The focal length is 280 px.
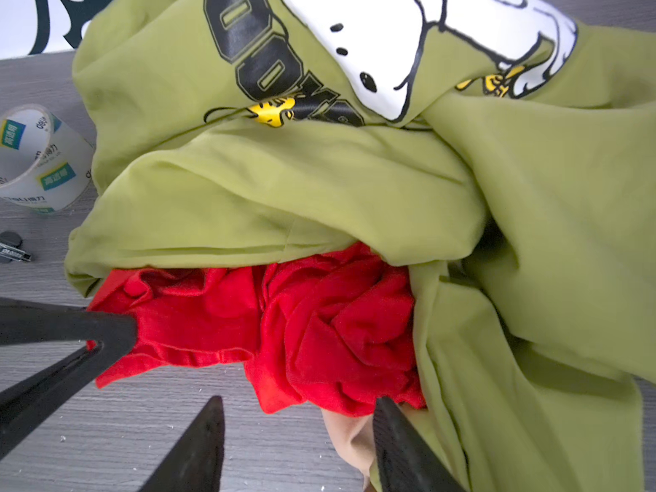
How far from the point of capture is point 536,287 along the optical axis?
12.3 centimetres

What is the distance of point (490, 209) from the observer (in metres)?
0.141

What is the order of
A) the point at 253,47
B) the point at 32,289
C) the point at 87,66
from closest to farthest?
1. the point at 253,47
2. the point at 87,66
3. the point at 32,289

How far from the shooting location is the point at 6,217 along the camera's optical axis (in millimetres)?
272

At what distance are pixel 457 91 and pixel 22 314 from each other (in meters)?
0.227

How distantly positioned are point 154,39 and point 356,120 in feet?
0.468

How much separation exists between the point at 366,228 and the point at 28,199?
1.056ft

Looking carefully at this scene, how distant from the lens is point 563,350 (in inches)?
4.84

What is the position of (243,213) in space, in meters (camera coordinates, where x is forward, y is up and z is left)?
(0.153, 0.016, 0.047)

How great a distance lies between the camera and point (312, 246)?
0.516ft

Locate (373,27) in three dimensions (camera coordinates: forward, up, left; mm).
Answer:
(150, 106, -23)

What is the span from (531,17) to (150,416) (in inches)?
13.52

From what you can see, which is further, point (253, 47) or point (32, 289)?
point (32, 289)

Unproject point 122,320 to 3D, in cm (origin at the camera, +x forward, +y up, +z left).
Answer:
(13.4, -3.6, 10.4)

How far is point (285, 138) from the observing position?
0.582ft

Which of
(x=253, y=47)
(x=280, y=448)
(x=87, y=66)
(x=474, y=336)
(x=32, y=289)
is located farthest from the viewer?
(x=32, y=289)

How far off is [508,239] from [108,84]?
10.90 inches

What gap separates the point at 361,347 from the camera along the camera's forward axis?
13.5 cm

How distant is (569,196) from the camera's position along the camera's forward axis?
5.84 inches

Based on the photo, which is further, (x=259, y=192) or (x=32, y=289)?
(x=32, y=289)

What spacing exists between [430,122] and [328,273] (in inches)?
3.85

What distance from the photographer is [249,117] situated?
7.45 inches

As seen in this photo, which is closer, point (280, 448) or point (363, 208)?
point (363, 208)
